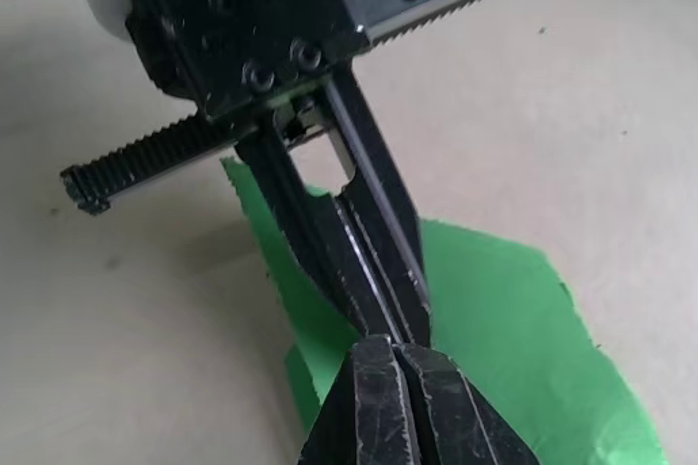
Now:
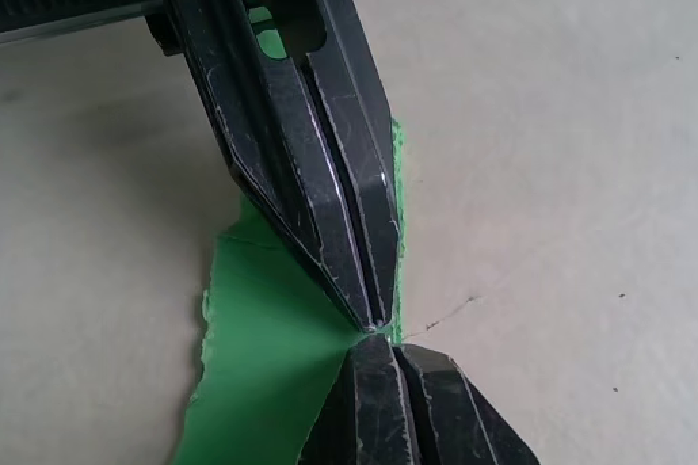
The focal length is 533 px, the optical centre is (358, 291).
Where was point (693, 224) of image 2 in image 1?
[657, 260]
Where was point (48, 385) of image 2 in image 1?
[190, 455]
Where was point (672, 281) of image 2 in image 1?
[645, 309]
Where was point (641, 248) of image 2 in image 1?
[616, 287]
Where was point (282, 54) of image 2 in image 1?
[322, 192]
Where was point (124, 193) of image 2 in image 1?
[218, 306]
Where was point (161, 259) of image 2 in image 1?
[253, 352]
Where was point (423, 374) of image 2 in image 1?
on the gripper
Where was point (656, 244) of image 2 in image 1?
[628, 281]
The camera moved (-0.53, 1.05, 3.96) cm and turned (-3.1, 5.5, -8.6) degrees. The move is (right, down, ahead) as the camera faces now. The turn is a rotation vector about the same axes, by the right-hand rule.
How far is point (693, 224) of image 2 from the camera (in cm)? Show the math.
Same point in image 1: (657, 260)
Lens distortion: small
Without the rotation = (657, 260) rotated by (3.1, -5.5, 8.6) degrees = (597, 273)
Parallax in x = 597 − 693 = -96 px
Pixels from centre = 597 − 358 = 239 px
Depth = (focal length × move right − pixels from centre × move ahead) / parallax = (533 × (-0.53) − 239 × 3.96) / (-96) = (-282.49 − 946.44) / (-96) = -1228.93 / (-96) = 12.8 cm
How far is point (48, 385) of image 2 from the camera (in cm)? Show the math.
Same point in image 1: (190, 455)
Lens distortion: small
Without the rotation = (190, 455) rotated by (3.1, -5.5, 8.6) degrees = (113, 398)
Parallax in x = 113 − 48 = 65 px
Pixels from centre = 113 − 358 = -245 px
Depth = (focal length × move right − pixels from centre × move ahead) / parallax = (533 × (-0.53) − (-245) × 3.96) / 65 = (-282.49 − (-970.2)) / 65 = 687.71 / 65 = 10.6 cm
